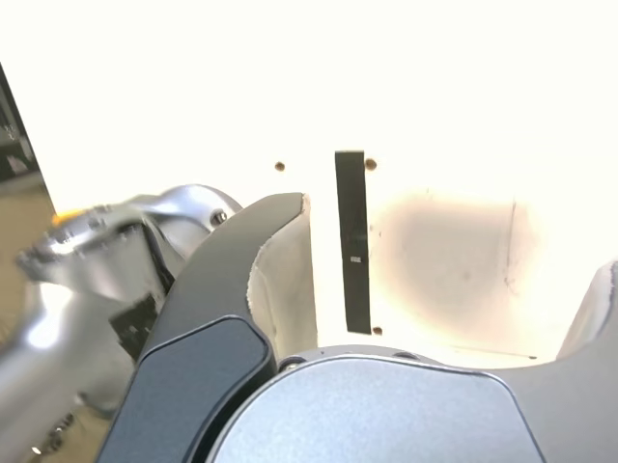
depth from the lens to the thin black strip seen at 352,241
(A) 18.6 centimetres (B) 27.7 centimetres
B
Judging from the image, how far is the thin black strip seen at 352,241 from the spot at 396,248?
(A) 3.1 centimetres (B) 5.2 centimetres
A
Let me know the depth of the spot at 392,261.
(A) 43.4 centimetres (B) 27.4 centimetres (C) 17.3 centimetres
B
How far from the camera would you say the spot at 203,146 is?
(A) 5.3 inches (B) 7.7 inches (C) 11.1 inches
C
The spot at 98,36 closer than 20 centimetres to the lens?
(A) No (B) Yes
A
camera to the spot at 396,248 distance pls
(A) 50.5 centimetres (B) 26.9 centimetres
B
